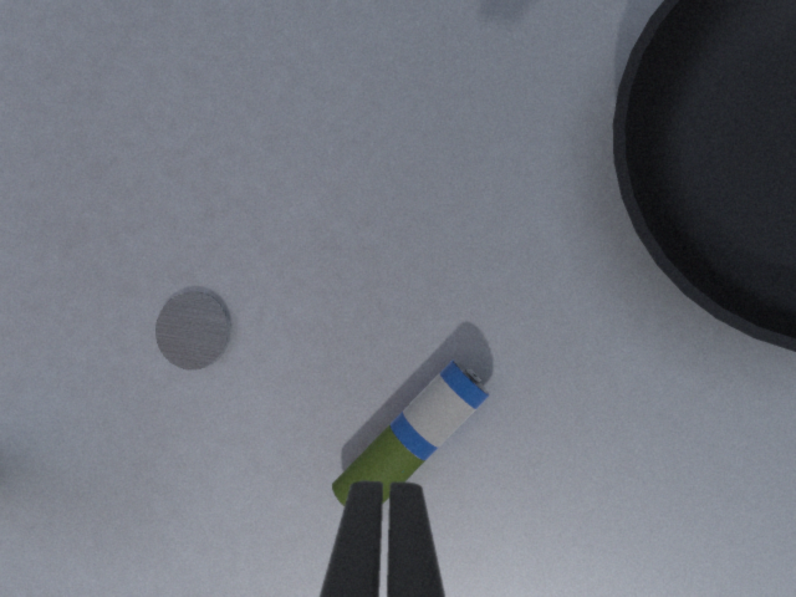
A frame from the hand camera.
Prompt: Which do the jaws come closer to, the battery or the coin? Format: JSON
Response: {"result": "battery"}

Prompt: What's the straight-line gap from fingertip to point <260, 131>, in mm? Format: JSON
Response: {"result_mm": 155}

Prompt: on the wrist cam picture how far up or down is point <70, 521> from where the fingers aim
Answer in mm. Format: JSON Use signs: + is down.
Response: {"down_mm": 91}

